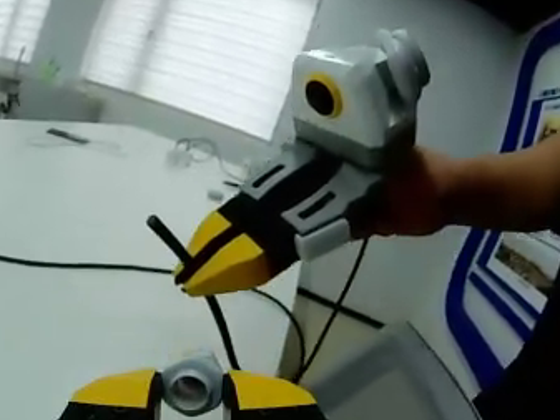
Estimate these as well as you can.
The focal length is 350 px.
From this vantage point, how far off is the point @ <190, 387>? Its depth is about 0.11 metres.
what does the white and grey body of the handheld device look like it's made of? plastic
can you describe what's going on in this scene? someone's hand on the right is holding a grey, black and yellow gripper-like device over a white table, with a black cable at its tip. another set of yellow and black jaws pokes in at the bottom of the view. behind the table there are bright windows with blinds, and a blue and white display is on the wall to the right.
I want the one farther from the camera, the spot at <353, 73> or the spot at <32, 299>. The spot at <32, 299> lies farther out.
In this picture, how far from the camera is the spot at <65, 17>? 2.47 metres from the camera.
distance camera the spot at <107, 201> The spot at <107, 201> sits about 0.72 metres away.
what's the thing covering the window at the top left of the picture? white window blinds
